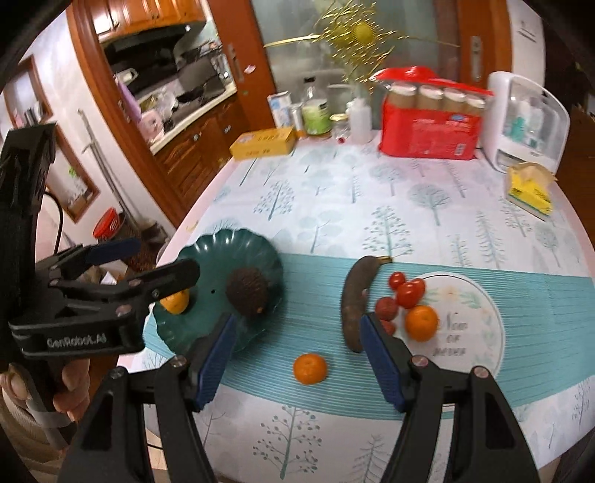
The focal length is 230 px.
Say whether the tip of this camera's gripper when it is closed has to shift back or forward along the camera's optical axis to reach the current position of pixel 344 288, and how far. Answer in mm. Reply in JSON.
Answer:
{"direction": "forward", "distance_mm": 165}

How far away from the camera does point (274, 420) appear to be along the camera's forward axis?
227 millimetres

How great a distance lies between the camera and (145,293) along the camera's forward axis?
0.086 meters

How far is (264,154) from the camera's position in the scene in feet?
1.962

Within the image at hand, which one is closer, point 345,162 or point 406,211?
point 406,211

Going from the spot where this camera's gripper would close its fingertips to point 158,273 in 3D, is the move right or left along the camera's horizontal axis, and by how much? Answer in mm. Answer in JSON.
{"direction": "left", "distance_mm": 74}

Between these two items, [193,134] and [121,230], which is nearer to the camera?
[121,230]

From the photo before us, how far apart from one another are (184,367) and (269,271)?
0.273 metres

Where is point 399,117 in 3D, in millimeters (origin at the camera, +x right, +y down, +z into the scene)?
(220, -303, 393)

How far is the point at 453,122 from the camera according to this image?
1.208 feet

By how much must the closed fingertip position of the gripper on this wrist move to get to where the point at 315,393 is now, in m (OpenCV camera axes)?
(0.019, 0.132, 0.112)

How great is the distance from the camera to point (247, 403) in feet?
0.805

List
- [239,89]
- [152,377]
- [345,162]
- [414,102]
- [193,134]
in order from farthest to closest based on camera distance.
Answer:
[193,134]
[239,89]
[345,162]
[414,102]
[152,377]

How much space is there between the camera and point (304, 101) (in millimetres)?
535

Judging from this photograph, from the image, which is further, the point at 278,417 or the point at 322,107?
the point at 322,107

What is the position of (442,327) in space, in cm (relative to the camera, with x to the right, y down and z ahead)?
(19.5, 9.7, 25.3)

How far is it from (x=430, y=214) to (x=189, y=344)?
46.6 cm

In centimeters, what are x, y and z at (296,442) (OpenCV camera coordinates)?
(-0.3, 22.5, 20.5)

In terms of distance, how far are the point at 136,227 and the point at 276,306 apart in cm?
132.0

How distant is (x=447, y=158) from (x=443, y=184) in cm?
13.0

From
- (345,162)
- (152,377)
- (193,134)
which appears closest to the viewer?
(152,377)

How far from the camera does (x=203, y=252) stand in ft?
1.311

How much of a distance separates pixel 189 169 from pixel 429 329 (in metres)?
1.581

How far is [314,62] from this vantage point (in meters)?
0.505

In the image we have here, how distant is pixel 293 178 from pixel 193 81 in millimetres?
2068

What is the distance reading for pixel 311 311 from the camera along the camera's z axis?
0.310m

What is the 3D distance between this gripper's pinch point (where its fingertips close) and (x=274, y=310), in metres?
0.200
